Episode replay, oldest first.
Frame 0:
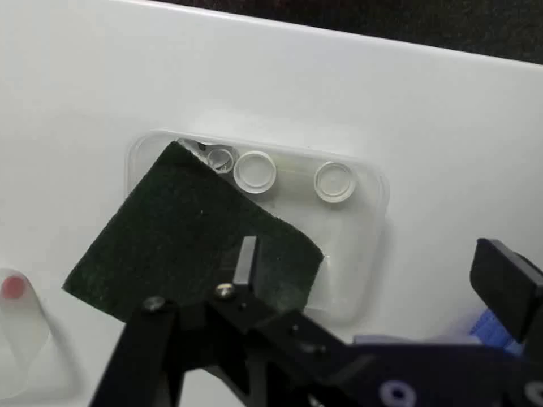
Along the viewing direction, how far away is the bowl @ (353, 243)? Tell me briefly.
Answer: About 13.0 in.
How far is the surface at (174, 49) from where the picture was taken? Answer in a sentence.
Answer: I'd estimate 11.2 in.
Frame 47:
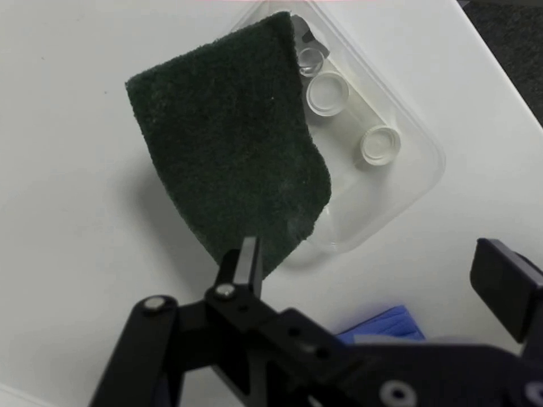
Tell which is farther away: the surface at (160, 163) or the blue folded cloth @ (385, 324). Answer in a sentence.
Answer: The more distant is the blue folded cloth @ (385, 324).
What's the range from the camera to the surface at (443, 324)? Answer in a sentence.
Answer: Its depth is about 16.6 in.
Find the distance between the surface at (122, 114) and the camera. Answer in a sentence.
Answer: The surface at (122, 114) sits about 12.1 in away.
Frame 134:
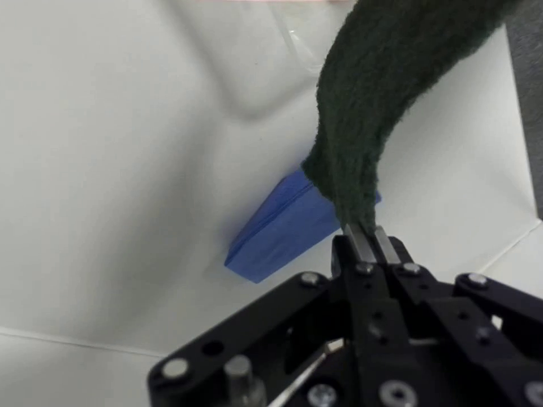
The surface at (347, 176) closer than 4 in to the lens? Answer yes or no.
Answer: no
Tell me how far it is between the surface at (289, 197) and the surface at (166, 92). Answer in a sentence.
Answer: It's about 5.9 in.
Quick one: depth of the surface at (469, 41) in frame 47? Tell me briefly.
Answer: About 11.2 in.
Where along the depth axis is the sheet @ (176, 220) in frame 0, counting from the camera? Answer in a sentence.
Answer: It's roughly 10.9 in from the lens.
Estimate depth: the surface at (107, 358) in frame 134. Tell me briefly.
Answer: Maybe 18.9 in.
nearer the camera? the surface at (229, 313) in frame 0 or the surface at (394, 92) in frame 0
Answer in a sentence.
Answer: The surface at (229, 313) in frame 0 is in front.
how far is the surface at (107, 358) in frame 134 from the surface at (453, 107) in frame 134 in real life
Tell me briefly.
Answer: Roughly 19.1 in.
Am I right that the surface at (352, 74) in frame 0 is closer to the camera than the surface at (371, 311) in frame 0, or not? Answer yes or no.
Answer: yes
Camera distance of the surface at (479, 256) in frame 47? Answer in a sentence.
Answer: It's roughly 6.2 in from the lens.
